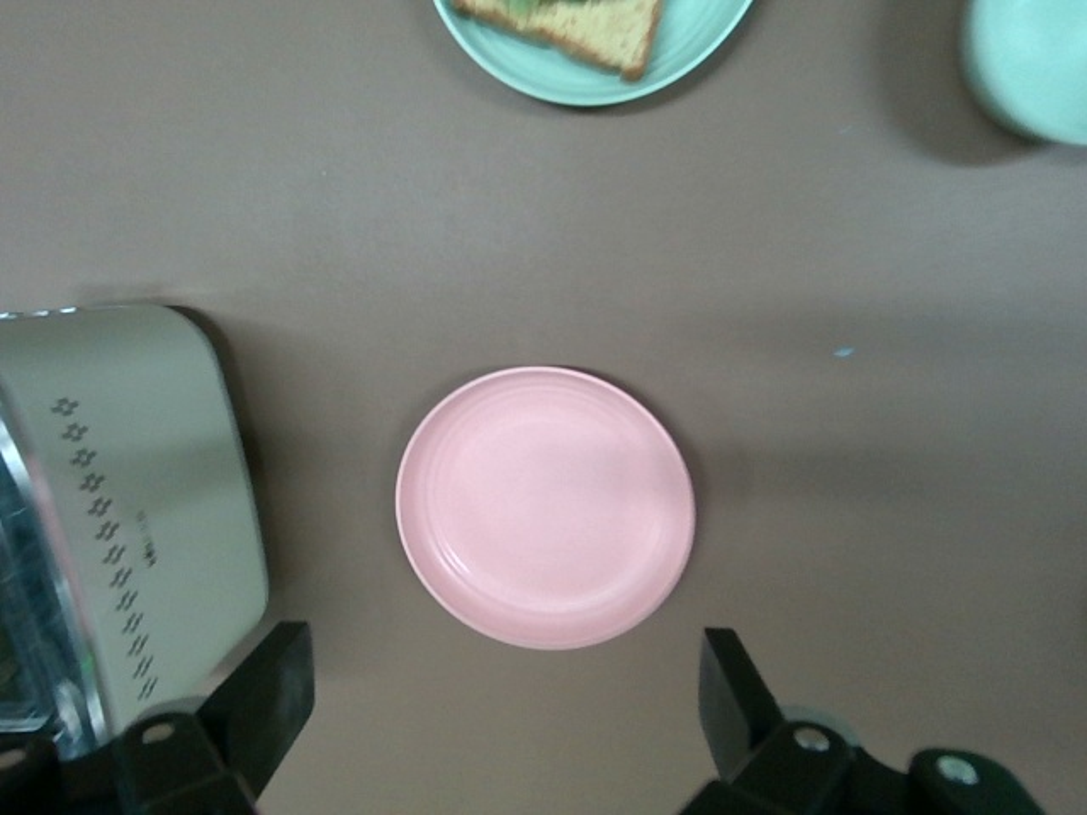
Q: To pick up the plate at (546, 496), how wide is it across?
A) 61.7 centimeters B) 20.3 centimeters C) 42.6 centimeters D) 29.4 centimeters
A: B
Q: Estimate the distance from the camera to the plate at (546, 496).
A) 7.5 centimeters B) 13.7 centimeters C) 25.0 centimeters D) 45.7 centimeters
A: D
